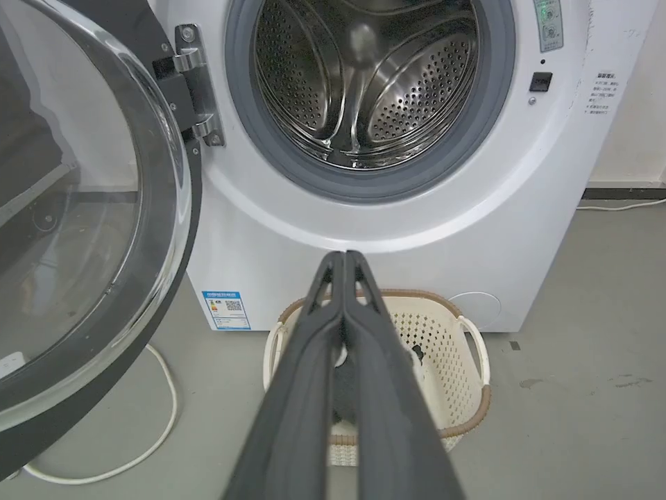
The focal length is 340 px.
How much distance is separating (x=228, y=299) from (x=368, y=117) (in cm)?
51.2

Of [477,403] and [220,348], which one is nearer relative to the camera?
[477,403]

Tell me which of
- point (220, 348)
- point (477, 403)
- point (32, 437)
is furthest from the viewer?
point (220, 348)

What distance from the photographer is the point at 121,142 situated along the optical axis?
313mm

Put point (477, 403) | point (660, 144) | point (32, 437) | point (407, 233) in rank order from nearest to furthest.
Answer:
1. point (32, 437)
2. point (477, 403)
3. point (407, 233)
4. point (660, 144)

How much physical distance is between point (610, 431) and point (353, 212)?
0.552m

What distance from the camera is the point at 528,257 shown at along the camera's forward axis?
518 millimetres

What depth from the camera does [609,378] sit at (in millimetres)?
583

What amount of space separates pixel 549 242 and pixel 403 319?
266 millimetres

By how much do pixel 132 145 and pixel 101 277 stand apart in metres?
0.133

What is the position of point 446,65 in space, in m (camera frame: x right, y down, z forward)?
(0.238, -0.389, 0.687)

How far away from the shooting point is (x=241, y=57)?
39.2 centimetres

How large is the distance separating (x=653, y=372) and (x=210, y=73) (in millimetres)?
886

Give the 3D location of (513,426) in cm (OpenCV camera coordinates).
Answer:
(29.5, 29.2, 53.9)

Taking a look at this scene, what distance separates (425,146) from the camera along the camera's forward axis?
0.475 meters

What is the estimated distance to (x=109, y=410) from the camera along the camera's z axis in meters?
0.610

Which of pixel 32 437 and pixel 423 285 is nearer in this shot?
pixel 32 437

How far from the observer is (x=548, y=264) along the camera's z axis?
1.723 feet

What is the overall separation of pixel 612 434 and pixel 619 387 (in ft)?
0.329

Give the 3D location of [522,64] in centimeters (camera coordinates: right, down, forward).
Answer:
(21.8, -21.4, 36.8)

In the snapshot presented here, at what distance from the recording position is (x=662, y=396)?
54.6cm

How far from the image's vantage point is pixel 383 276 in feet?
1.839
